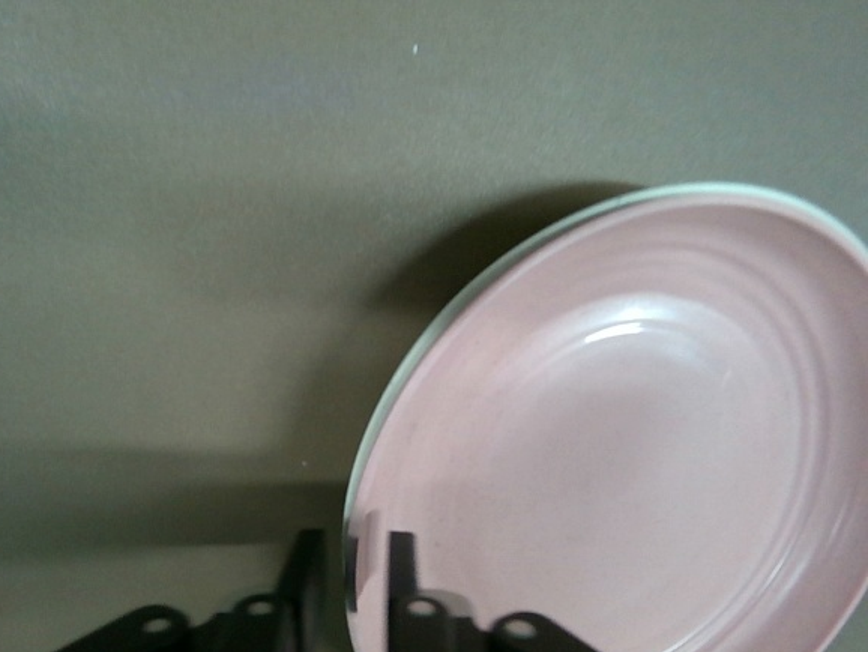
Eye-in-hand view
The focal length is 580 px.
L/R of the pale pink plate at (616, 446) w.r.t. gripper: right
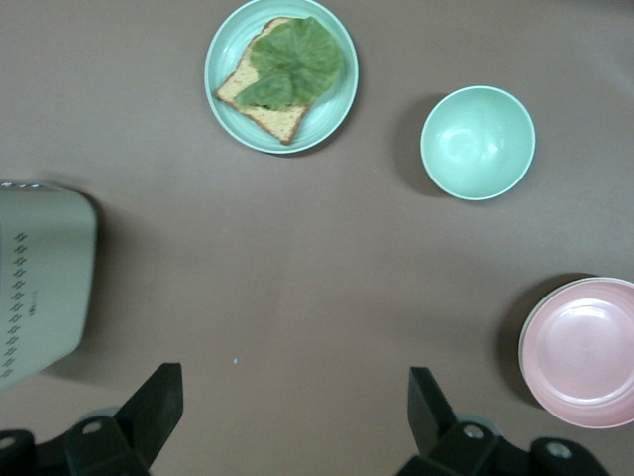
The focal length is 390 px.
L/R of the light blue plate at (327, 114) w.r.t. gripper: right
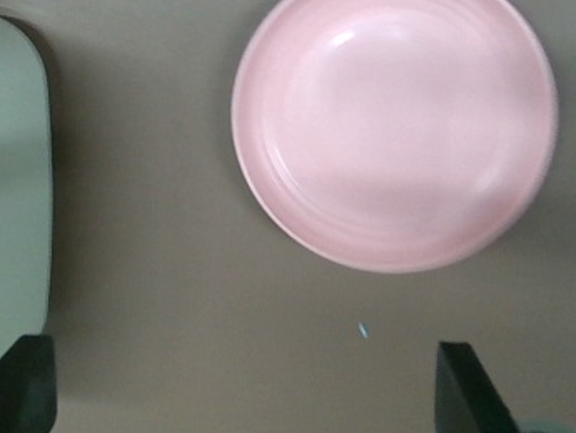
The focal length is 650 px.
L/R of the pink plate at (394, 107) w.r.t. gripper: right
